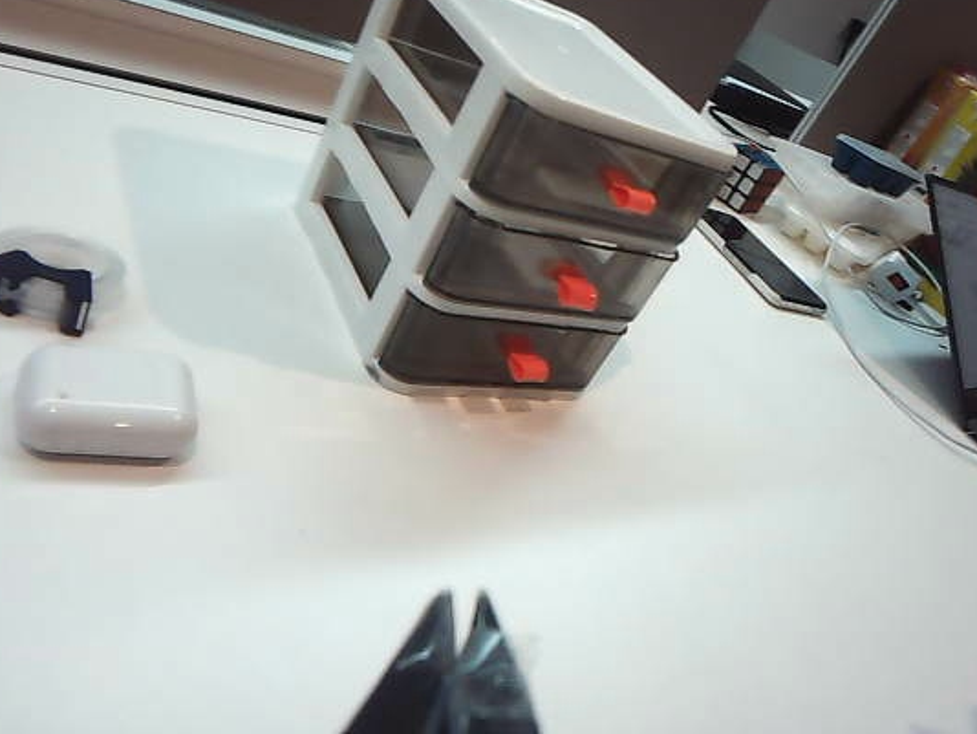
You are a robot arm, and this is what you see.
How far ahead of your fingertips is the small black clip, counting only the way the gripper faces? 0.217m
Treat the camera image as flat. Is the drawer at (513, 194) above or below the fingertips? above
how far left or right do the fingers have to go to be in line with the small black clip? left 0.190m
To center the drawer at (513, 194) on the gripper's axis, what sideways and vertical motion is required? left 0.006m, down 0.050m
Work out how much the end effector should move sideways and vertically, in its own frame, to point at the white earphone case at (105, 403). left 0.140m, down 0.088m
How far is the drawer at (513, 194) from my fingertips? 0.261m
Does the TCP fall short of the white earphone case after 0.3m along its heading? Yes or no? no
